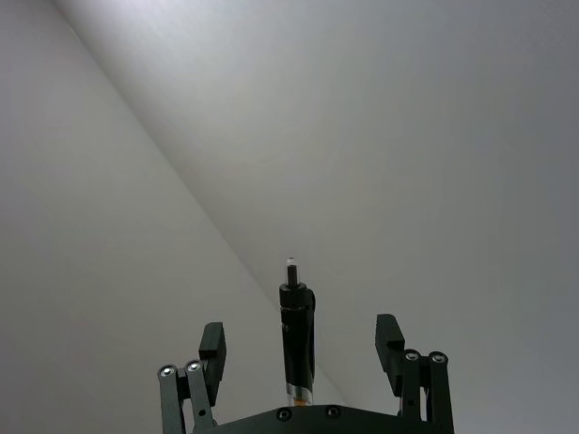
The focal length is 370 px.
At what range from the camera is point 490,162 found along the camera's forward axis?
362mm

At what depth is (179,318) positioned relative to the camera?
0.828 metres

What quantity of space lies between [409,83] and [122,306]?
2.329ft

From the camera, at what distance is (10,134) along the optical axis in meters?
0.786

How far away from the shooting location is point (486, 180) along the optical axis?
0.373m

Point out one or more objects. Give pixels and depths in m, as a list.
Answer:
- pen [296, 342]: 0.163 m

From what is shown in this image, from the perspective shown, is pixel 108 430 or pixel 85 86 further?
pixel 85 86

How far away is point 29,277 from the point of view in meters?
0.728

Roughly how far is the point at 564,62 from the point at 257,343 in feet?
2.584

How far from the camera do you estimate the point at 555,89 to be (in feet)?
0.969

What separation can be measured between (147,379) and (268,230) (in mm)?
405

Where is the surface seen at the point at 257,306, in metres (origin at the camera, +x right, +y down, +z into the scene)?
(-0.079, 0.220, 0.907)

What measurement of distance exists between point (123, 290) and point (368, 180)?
594 mm

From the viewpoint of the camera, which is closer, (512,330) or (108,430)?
(512,330)

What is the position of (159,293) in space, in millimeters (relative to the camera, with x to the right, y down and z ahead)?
(-290, 171, 825)

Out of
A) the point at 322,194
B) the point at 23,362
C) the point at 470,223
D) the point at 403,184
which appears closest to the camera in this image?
the point at 470,223

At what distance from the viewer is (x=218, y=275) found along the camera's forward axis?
2.923ft

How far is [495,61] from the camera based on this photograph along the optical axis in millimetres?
315
